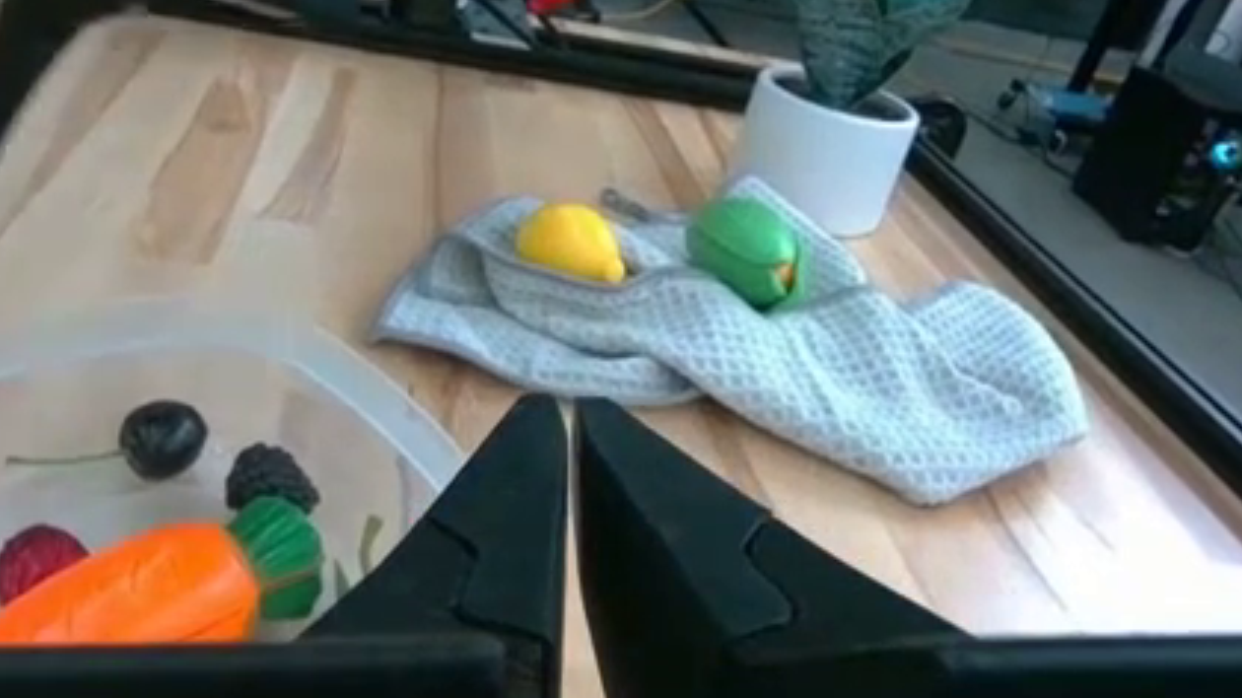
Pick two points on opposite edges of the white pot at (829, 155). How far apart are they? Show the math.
True span ≈ 9.6 cm
Edge pixels: (746, 125), (901, 177)
Apparent span = √((901 - 746)² + (177 - 125)²) = 163 px
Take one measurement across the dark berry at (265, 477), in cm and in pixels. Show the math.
True span ≈ 2.3 cm
Edge pixels: (229, 476), (309, 480)
Apparent span = √((309 - 229)² + (480 - 476)²) = 80 px
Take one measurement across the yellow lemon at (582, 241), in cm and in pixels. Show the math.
True span ≈ 4.3 cm
Edge pixels: (522, 226), (617, 250)
Apparent span = √((617 - 522)² + (250 - 226)²) = 98 px
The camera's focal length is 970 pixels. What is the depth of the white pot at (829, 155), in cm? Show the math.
Distance = focal length · true span / apparent span = 970 · 9.6 / 163 = 57.1 cm
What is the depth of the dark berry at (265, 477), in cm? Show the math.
Distance = focal length · true span / apparent span = 970 · 2.3 / 80 = 27.9 cm
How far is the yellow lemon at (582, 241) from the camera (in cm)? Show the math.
Distance = focal length · true span / apparent span = 970 · 4.3 / 98 = 42.6 cm
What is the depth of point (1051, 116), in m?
3.90
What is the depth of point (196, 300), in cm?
39.5
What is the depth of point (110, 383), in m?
0.33
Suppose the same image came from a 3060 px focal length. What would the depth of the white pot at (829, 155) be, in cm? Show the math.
Distance = focal length · true span / apparent span = 3060 · 9.6 / 163 = 180.2 cm
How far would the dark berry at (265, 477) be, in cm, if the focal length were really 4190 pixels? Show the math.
Distance = focal length · true span / apparent span = 4190 · 2.3 / 80 = 120.5 cm
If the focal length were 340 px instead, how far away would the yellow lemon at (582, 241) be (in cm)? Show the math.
Distance = focal length · true span / apparent span = 340 · 4.3 / 98 = 14.9 cm
